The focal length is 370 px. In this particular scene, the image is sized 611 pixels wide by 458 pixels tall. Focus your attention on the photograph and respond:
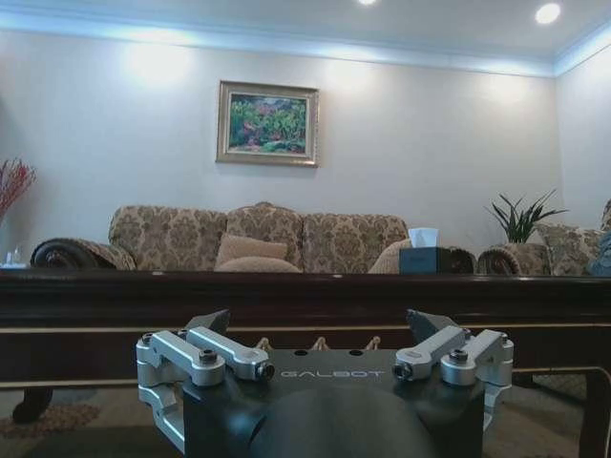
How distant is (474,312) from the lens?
754 millimetres

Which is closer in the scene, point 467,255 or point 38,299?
point 38,299

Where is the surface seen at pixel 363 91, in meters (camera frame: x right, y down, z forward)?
(0.508, -1.197, 3.159)

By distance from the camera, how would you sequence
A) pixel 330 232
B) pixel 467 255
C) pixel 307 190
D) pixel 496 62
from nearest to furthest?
pixel 467 255 → pixel 330 232 → pixel 307 190 → pixel 496 62

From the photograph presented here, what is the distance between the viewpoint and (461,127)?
10.652 ft

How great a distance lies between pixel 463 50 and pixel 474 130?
0.735m

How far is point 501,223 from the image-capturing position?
3.015 meters

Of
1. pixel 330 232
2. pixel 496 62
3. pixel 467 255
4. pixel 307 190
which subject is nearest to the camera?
pixel 467 255

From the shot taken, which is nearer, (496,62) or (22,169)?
(22,169)

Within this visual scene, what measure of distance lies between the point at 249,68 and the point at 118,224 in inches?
63.72

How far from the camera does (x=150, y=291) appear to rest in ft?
2.165

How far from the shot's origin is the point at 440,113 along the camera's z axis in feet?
10.614

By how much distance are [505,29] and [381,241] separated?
2132 millimetres

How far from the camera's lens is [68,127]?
9.144 feet

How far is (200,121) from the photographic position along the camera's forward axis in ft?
9.631

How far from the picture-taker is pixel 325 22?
302.5cm

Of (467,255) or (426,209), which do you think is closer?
(467,255)

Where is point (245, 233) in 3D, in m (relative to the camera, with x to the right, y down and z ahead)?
(-0.390, 0.004, 2.571)

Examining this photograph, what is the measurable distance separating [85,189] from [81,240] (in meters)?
1.062

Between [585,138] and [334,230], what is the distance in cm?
233.1

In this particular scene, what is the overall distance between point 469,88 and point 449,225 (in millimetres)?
1270

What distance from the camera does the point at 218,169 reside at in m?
2.912

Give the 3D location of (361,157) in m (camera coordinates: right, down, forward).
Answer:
(0.478, -0.614, 3.079)
